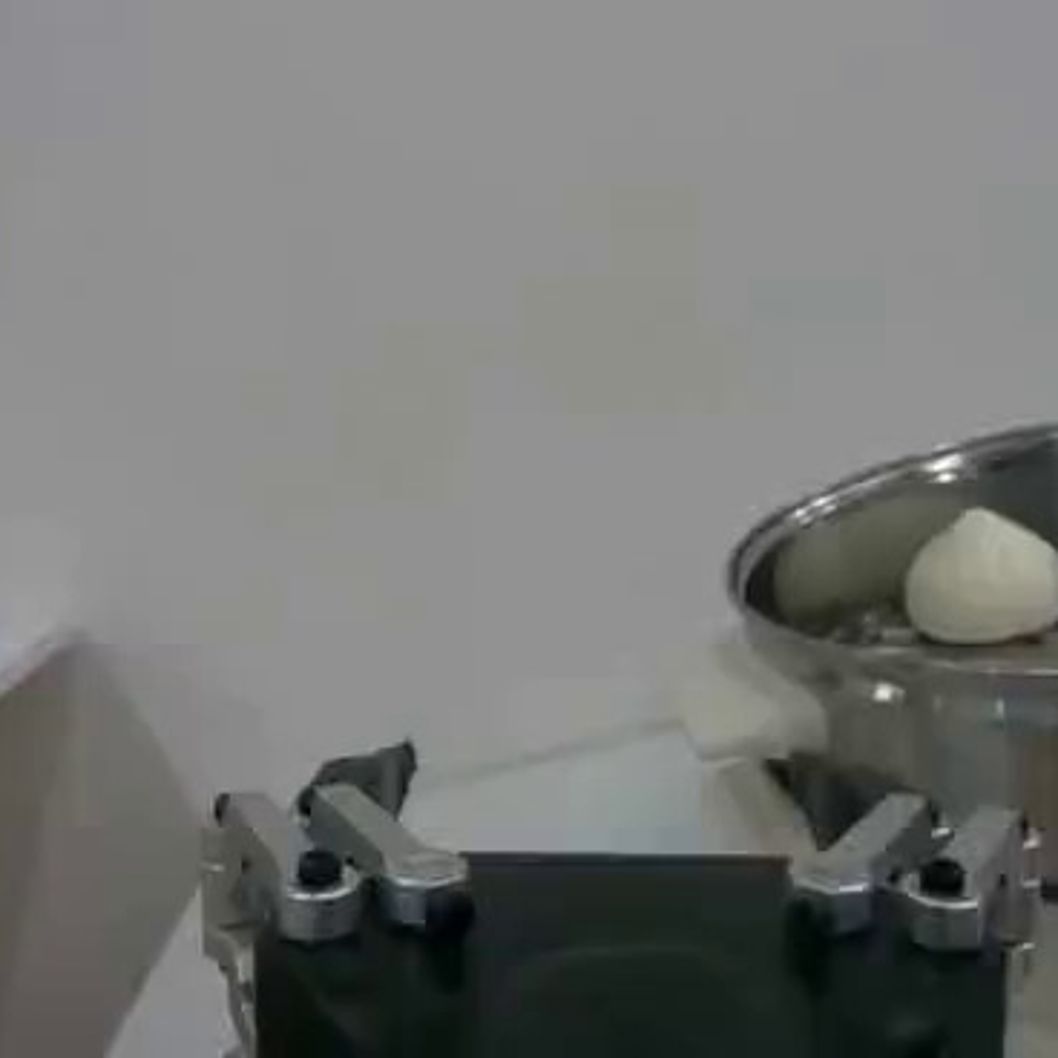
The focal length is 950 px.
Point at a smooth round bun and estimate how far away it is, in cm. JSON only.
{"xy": [987, 573], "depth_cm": 43.4}
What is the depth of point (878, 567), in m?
0.482
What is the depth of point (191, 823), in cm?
80.1
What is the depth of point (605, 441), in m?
0.722
